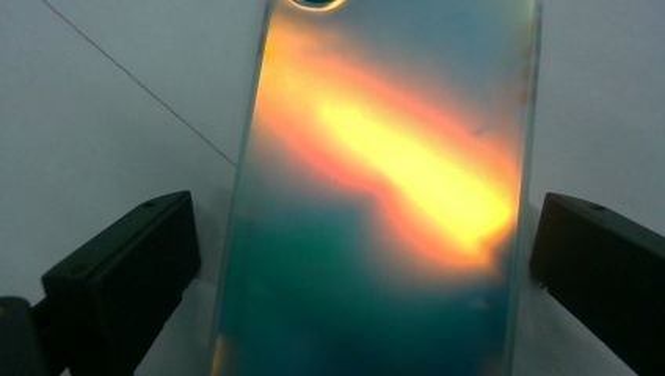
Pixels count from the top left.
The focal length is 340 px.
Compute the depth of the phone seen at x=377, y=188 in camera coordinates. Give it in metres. 0.092 metres
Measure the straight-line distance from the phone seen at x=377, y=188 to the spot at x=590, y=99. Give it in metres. 0.068 metres
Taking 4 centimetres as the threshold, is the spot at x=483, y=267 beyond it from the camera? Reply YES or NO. YES
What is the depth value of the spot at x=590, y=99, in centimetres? 9.8 centimetres
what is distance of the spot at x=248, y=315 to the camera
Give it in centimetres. 9.0 centimetres
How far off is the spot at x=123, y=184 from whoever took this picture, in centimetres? 9.7 centimetres
